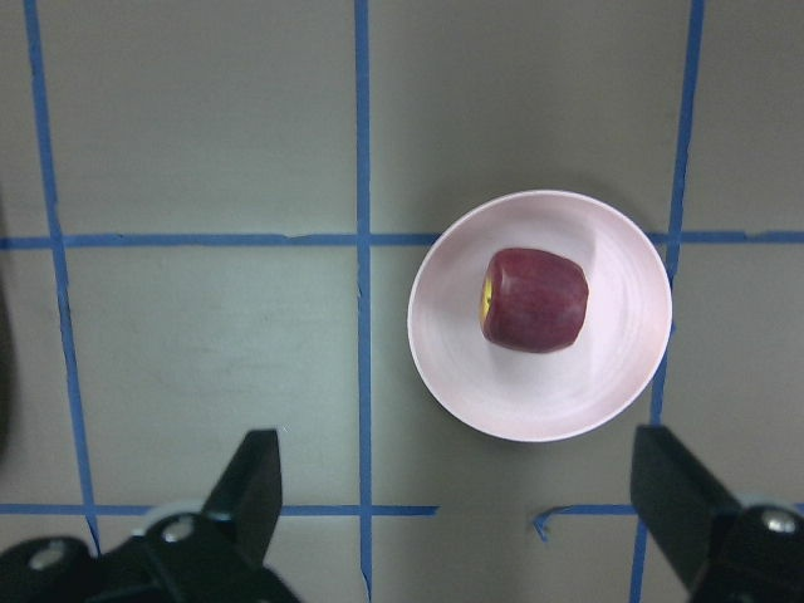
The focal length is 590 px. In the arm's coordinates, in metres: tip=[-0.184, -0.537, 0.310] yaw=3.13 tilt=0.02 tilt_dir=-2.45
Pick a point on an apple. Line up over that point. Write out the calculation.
Apple: at (534, 298)
Where the gripper would land: (431, 275)
Error right in the image ≈ 0.067 m
Error up in the image ≈ -0.006 m
Image right, in the arm's axes = (cos(yaw), sin(yaw)) = (cos(3.13), sin(3.13)) = (-1.000, 0.012)
Image up, in the arm's axes = (-sin(yaw), cos(yaw)) = (-0.012, -1.000)
Move = error right × image right + error up × image up = 0.067 × (-1.000, 0.012) + (-0.006) × (-0.012, -1.000) = (-0.067, 0.007) m
New position = tip + move = (-0.184, -0.537) + (-0.067, 0.007) = (-0.251, -0.530) m
Distance to move = √((-0.067)² + 0.007²) = 0.067 m
Lined up to begin with (within 0.02 m)? 0.067 ≥ 0.02, so no
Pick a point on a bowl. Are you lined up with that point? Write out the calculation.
Bowl: at (523, 396)
Where the gripper would land: (431, 275)
Error right in the image ≈ 0.074 m
Error up in the image ≈ -0.103 m
Image right, in the arm's axes = (cos(yaw), sin(yaw)) = (cos(3.13), sin(3.13)) = (-1.000, 0.012)
Image up, in the arm's axes = (-sin(yaw), cos(yaw)) = (-0.012, -1.000)
Move = error right × image right + error up × image up = 0.074 × (-1.000, 0.012) + (-0.103) × (-0.012, -1.000) = (-0.073, 0.104) m
New position = tip + move = (-0.184, -0.537) + (-0.073, 0.104) = (-0.257, -0.433) m
Distance to move = √((-0.073)² + 0.104²) = 0.127 m
Lined up (within 0.02 m)? 0.127 ≥ 0.02, so no
